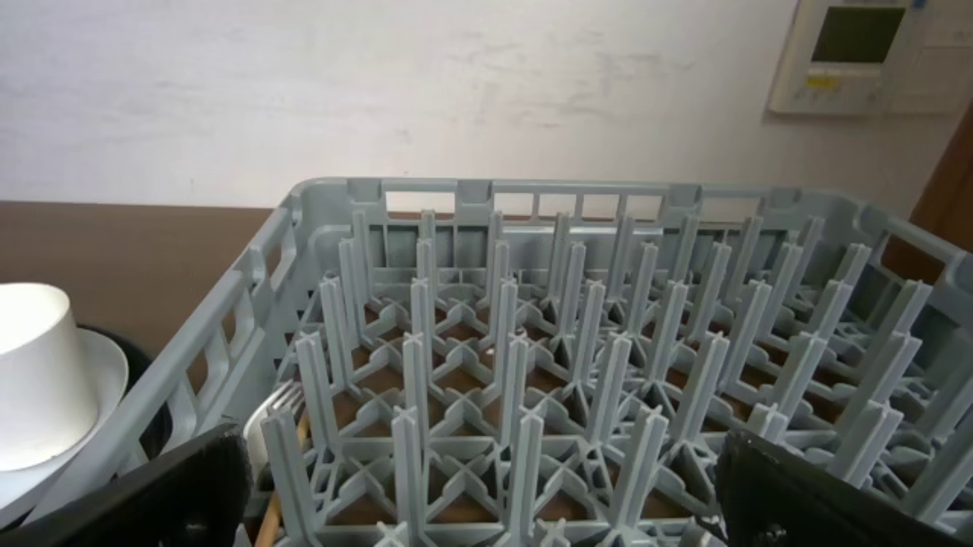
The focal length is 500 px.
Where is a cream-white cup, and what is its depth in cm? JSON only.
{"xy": [49, 397], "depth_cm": 24.8}
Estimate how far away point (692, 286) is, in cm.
45.0
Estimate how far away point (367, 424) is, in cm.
30.7
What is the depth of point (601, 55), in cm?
54.6
